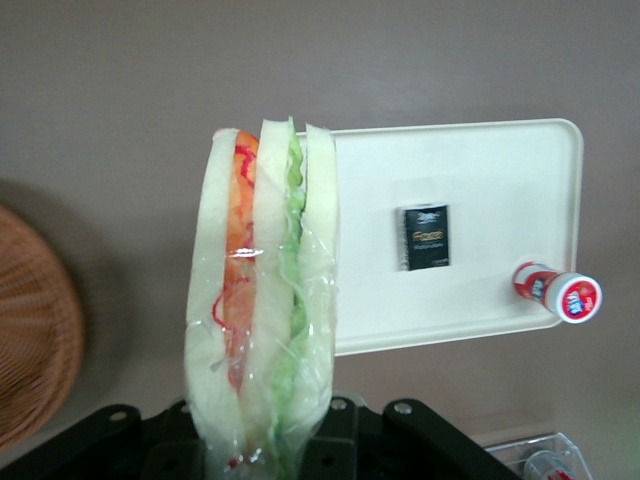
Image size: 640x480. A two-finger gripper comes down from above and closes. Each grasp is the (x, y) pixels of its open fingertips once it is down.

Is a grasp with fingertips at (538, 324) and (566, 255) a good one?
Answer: Yes

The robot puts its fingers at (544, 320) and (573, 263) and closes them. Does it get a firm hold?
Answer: Yes

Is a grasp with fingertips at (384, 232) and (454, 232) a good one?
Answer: Yes

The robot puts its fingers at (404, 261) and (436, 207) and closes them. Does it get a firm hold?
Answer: No

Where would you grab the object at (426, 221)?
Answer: [[386, 236], [452, 230]]

